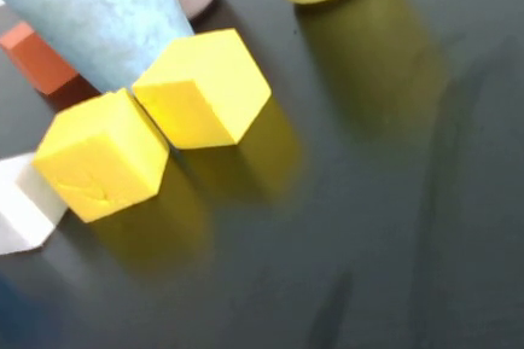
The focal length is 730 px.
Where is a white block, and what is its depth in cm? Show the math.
Pixel: (24, 210)
Endpoints: (24, 155), (24, 250)
Apparent span = 250 - 155 = 95 px
Actual span ≈ 4.3 cm
Depth = focal length · actual span / apparent span = 730 · 4.3 / 95 = 33.0 cm
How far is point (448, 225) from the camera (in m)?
0.218
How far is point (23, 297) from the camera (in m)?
0.288
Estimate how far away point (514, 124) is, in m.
0.241
